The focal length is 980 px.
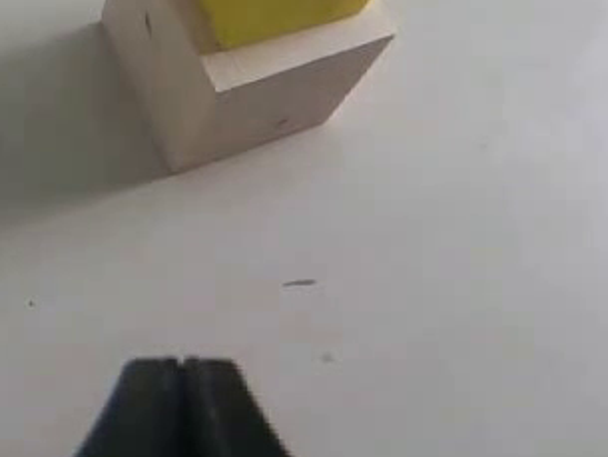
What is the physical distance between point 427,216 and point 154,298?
5.05 inches

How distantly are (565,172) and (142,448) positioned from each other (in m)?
0.402

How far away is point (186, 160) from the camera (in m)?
0.397

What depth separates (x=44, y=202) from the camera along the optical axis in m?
0.385

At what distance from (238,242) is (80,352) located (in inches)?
3.14

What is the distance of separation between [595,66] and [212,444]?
0.440m

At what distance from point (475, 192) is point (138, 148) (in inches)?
5.98

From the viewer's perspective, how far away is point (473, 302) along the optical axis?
43.0 cm

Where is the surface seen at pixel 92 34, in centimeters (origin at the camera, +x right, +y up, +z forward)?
(-9.2, 8.5, 41.8)

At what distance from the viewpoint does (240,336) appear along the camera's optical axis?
39.2cm

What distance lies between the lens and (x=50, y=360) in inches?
14.38

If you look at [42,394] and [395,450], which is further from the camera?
[395,450]

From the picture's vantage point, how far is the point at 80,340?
371mm

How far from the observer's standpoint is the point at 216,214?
16.02 inches

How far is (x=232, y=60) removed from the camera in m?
0.344

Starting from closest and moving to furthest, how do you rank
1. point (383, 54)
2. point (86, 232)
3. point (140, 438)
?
point (140, 438) < point (86, 232) < point (383, 54)

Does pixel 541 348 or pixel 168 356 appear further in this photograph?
pixel 541 348

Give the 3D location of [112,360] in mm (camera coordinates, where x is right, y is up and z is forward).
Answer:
(-73, -50, 373)

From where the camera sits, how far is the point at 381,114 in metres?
0.450

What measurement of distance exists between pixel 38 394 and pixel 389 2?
24.7cm

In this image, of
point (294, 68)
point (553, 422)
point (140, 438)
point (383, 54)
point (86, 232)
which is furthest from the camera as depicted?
point (383, 54)

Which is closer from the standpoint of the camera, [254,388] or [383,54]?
[254,388]

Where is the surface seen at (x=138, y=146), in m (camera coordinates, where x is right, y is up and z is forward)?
(-0.069, 0.034, 0.406)
